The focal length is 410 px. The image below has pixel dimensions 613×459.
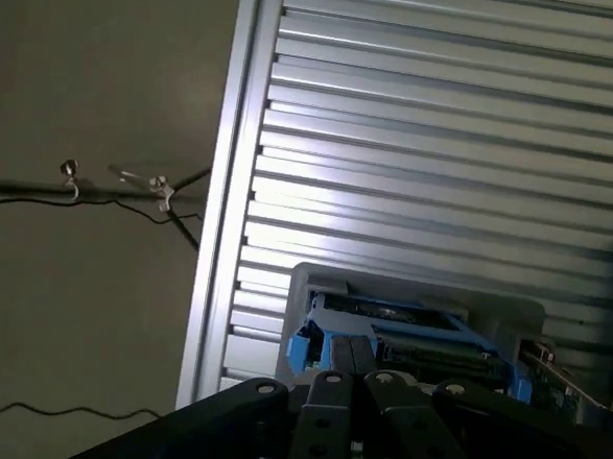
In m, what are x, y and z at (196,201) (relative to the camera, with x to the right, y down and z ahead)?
(-0.298, -0.075, 1.128)

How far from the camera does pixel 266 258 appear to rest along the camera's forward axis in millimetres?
363

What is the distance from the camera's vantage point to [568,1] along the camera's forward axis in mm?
335

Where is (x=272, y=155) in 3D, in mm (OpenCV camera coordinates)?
(-30, -64, 361)

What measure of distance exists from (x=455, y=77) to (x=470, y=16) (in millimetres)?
53

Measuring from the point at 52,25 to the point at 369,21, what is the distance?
1.304 meters

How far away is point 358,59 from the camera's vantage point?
1.149ft

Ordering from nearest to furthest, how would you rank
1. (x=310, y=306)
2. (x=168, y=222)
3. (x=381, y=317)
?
1. (x=381, y=317)
2. (x=310, y=306)
3. (x=168, y=222)

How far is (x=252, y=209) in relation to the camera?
362 millimetres

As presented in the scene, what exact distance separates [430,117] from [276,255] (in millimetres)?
178

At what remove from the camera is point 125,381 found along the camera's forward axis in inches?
50.06

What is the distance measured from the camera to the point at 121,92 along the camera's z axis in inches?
48.81

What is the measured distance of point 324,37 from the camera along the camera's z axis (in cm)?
35.2

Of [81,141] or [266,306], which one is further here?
[81,141]

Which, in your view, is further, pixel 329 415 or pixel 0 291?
pixel 0 291

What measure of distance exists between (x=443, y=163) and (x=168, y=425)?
316mm

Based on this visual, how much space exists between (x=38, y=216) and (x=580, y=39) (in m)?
1.423

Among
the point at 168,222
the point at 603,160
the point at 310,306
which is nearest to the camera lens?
the point at 310,306

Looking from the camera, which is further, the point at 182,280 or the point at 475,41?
the point at 182,280

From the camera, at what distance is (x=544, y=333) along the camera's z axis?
1.145 feet

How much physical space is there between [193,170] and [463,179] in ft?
3.276

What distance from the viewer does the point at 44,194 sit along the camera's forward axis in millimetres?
515

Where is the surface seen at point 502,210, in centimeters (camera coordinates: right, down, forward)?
(16.8, -1.7, 34.7)
